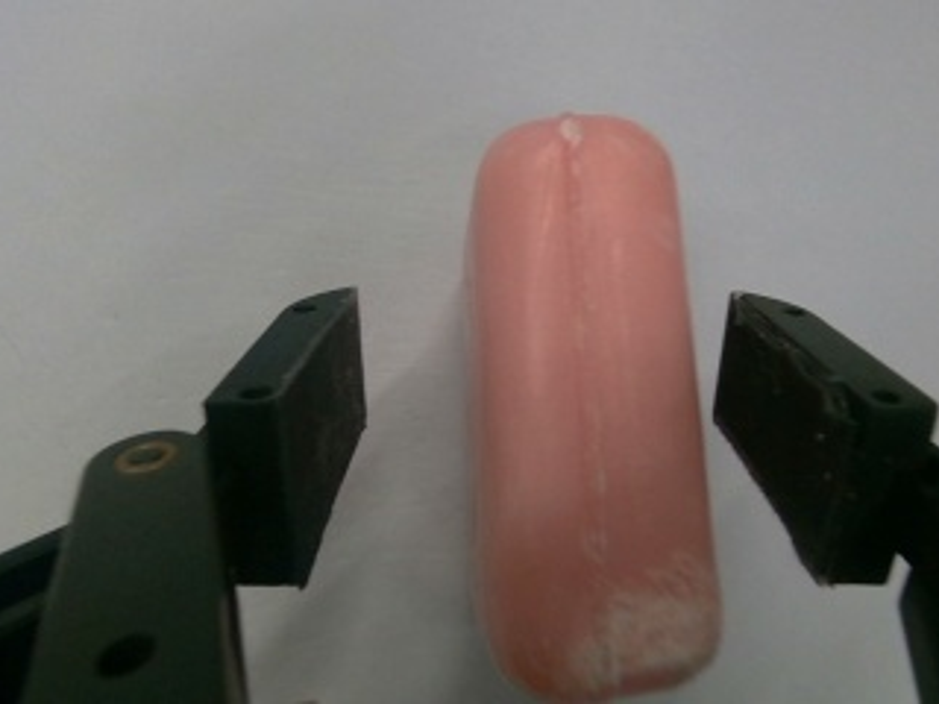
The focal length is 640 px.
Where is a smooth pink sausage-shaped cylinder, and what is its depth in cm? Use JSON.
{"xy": [600, 573], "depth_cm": 7.3}
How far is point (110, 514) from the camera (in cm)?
6.1
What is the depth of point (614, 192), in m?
0.084
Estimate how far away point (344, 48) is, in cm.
14.6
